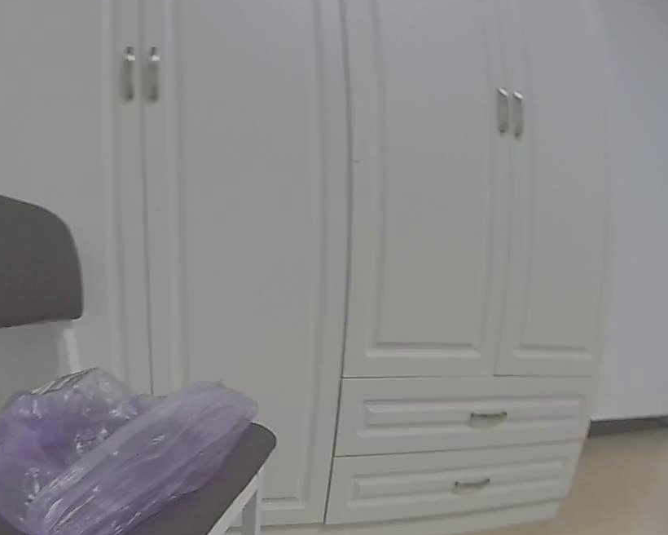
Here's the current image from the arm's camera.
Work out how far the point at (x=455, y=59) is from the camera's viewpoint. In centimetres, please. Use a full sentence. The point at (x=455, y=59) sits 99.0 cm from the camera.
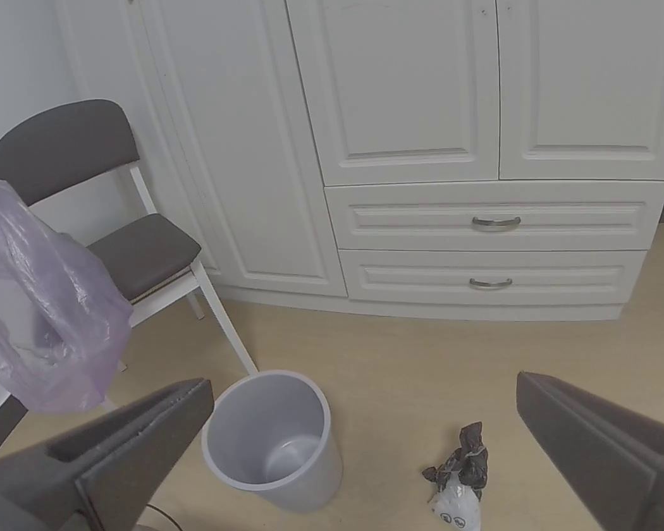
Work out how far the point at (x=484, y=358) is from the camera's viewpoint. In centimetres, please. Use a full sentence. The point at (x=484, y=358) sits 80.4 cm from the camera.
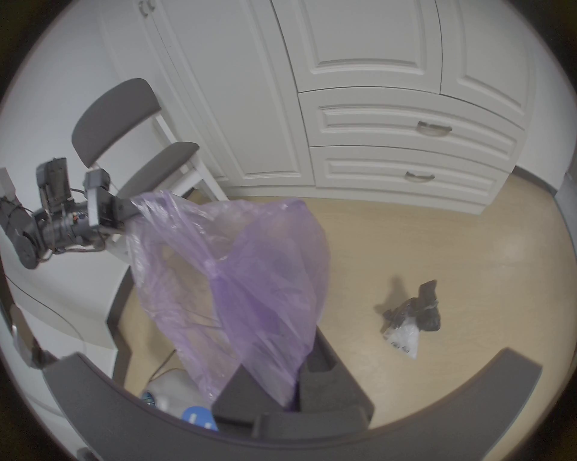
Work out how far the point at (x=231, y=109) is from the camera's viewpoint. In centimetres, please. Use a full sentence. The point at (x=231, y=109) sits 44.3 cm from the camera.
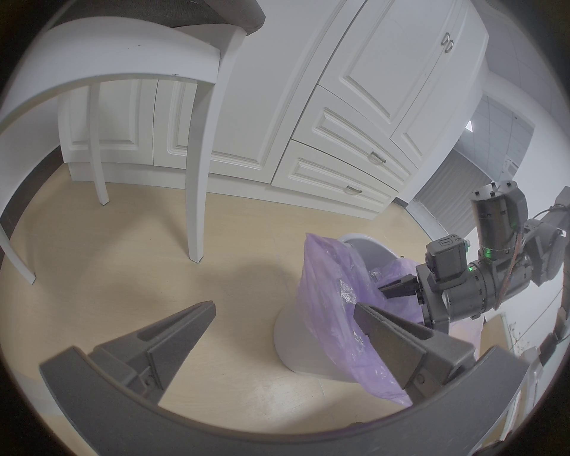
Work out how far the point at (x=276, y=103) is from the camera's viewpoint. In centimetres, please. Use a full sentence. The point at (x=276, y=103) sits 35.1 cm from the camera.
